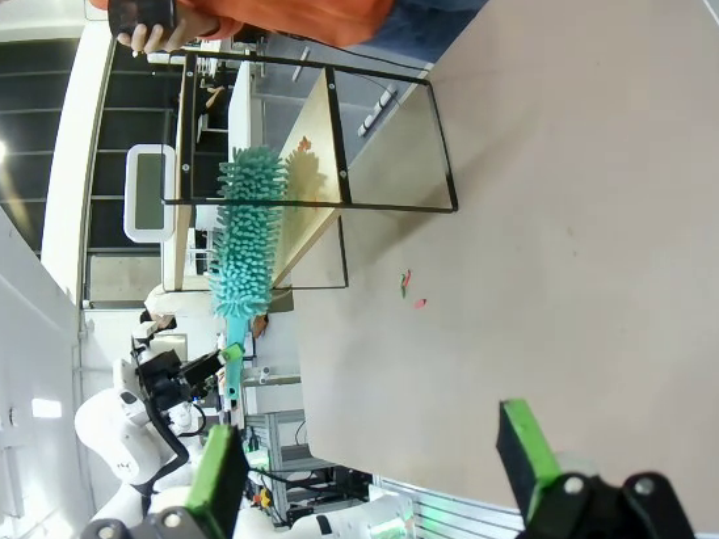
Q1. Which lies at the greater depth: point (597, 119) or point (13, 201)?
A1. point (13, 201)

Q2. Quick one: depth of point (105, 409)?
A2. 69 cm

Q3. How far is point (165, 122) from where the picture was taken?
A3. 637 cm

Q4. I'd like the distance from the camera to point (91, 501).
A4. 497 cm

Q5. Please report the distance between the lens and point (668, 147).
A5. 31 cm

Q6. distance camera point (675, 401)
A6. 31 cm

